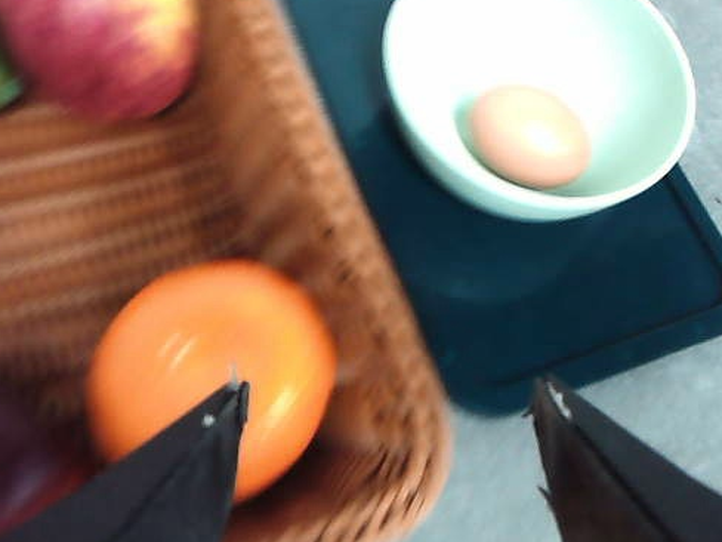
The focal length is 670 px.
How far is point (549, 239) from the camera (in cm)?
32.7
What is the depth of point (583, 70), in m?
0.349
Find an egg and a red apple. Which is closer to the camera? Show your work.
Egg: at (528, 135), depth ~ 32.6 cm
Red apple: at (93, 8), depth ~ 23.8 cm
Comparison: 23.8 < 32.6
Closer: red apple
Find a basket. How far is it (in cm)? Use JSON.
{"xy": [45, 215], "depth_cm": 27.5}
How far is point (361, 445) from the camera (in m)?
0.237
